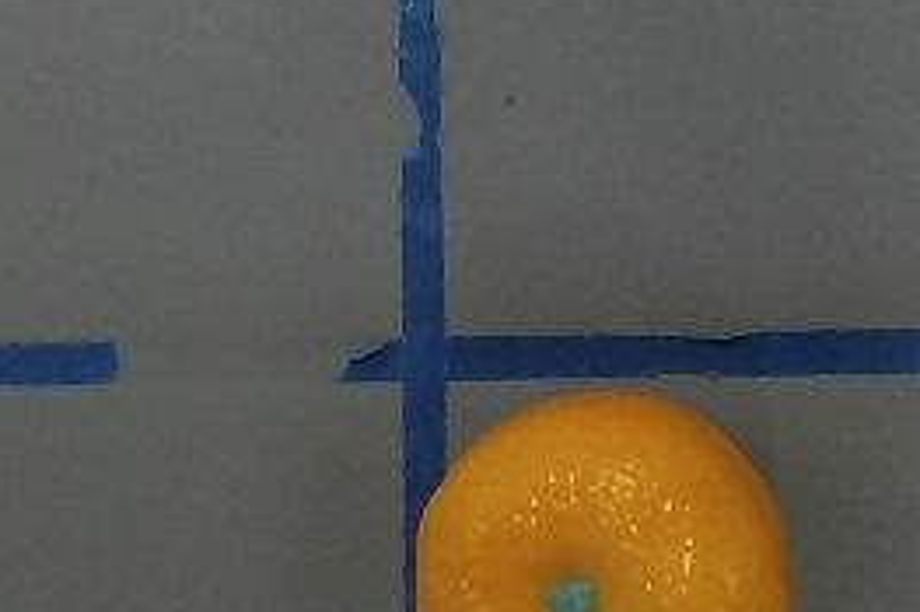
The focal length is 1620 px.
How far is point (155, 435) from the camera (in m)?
0.370
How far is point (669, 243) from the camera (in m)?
0.356
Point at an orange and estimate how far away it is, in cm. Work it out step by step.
Location: (606, 582)
Edge pixels: (418, 585), (792, 585)
Apparent span = 792 − 418 = 374 px
Real span ≈ 7.2 cm
Distance = focal length × real span ÷ apparent span = 1620 × 7.2 ÷ 374 = 31.2 cm
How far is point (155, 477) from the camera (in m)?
0.369
